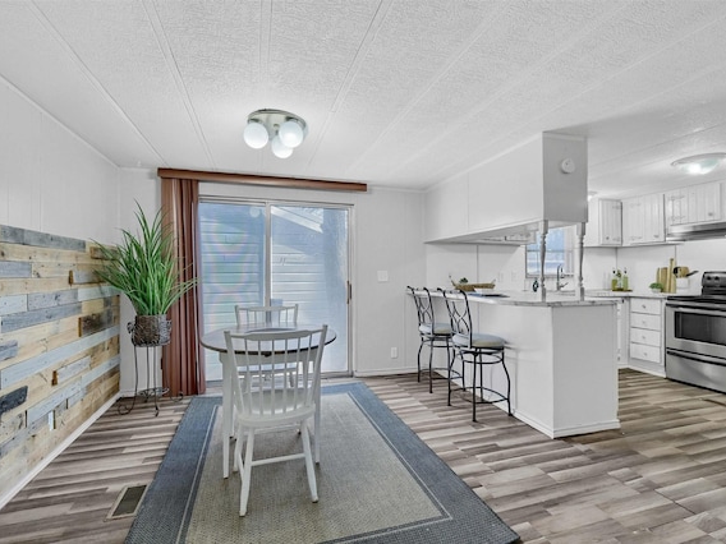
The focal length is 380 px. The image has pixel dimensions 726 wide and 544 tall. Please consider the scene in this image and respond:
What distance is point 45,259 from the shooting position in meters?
2.47

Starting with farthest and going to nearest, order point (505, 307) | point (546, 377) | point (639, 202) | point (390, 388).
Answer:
point (639, 202) → point (390, 388) → point (505, 307) → point (546, 377)

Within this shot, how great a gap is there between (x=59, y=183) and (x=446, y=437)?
3.37 meters

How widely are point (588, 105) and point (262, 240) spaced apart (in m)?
3.26

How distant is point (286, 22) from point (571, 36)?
129 centimetres

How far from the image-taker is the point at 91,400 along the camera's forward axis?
10.1ft

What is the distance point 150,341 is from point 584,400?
140 inches

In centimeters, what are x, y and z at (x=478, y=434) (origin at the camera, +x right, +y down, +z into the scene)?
(87, 123, 289)

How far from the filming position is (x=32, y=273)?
2325 mm

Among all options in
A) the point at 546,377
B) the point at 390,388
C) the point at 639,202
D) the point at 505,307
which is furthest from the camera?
the point at 639,202

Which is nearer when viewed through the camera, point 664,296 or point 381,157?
point 381,157

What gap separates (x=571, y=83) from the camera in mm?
2185

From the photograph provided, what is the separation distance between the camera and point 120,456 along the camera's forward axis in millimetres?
2567

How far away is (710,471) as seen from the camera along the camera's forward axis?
2.39 m

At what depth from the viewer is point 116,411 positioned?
3372 mm

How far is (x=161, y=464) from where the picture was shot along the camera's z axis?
244 cm

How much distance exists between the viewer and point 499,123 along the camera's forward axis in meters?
2.75

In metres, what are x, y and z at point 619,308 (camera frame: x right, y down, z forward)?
(3.28, 0.47, 4.95)

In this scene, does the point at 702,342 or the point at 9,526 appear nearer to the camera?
the point at 9,526

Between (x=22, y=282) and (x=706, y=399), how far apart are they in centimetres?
566

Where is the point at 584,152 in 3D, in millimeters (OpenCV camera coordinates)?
(1743, -941, 3037)

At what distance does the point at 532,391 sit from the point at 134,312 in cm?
374

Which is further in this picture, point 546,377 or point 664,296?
point 664,296
